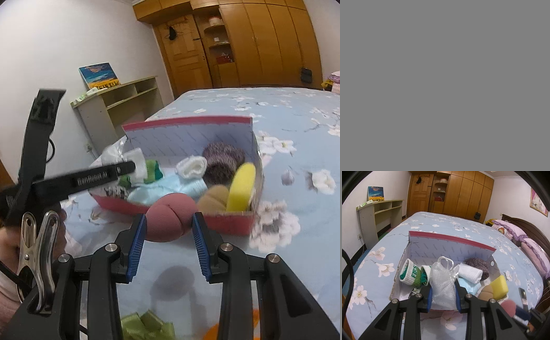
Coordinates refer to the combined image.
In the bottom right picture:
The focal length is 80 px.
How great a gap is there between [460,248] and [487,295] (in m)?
0.154

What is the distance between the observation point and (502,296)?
148 mm

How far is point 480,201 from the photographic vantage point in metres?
2.048

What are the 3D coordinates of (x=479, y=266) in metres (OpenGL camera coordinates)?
(0.109, -0.021, -0.217)

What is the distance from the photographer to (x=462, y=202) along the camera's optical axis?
2135 mm

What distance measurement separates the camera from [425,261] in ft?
0.797

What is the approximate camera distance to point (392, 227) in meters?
1.750

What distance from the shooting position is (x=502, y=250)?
51.9 cm

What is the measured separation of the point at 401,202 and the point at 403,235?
5.835 ft

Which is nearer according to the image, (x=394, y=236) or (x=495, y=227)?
(x=394, y=236)

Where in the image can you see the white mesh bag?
[442, 283]

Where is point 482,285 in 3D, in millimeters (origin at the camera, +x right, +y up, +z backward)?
(127, -81, -221)

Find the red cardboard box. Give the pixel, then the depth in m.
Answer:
[452, 238], 0.208 m

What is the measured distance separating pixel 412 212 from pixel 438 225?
9.802 feet

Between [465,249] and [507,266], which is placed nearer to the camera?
[465,249]

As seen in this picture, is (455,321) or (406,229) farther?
(406,229)

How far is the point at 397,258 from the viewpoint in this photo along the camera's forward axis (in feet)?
0.759

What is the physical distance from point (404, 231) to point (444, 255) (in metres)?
0.323

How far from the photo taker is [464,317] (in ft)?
0.495
